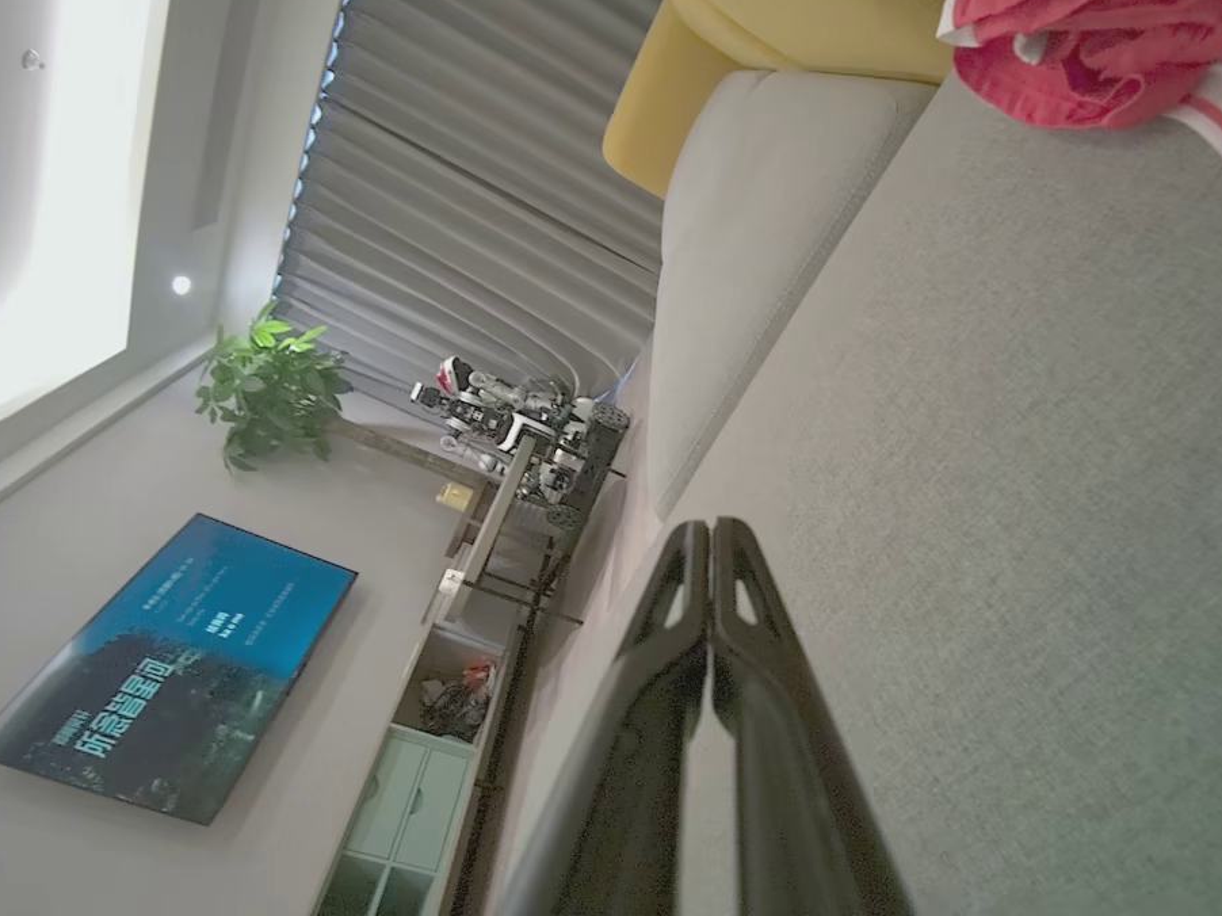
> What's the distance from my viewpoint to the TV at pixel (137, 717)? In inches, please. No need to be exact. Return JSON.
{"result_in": 84}
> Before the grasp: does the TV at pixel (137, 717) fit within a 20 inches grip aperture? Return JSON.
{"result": false}
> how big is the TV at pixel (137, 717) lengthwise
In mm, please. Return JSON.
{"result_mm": 1101}
